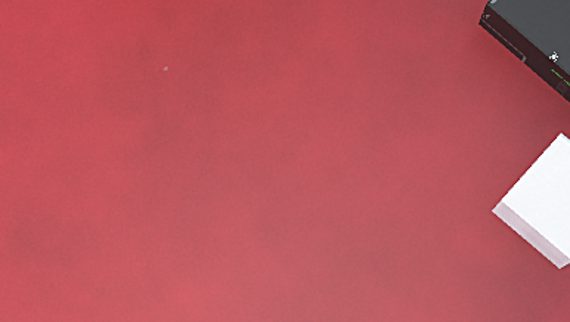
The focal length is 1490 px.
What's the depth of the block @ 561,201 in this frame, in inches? 20.5 inches.
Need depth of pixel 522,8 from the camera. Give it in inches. 21.0 inches.
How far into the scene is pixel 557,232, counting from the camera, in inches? 20.4 inches.
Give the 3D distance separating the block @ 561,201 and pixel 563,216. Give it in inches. 0.2 inches.
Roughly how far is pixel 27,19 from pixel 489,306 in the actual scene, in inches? 8.0 inches.
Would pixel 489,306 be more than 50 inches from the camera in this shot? No.
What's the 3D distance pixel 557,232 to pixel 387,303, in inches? 2.7 inches.
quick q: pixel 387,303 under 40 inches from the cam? Yes.
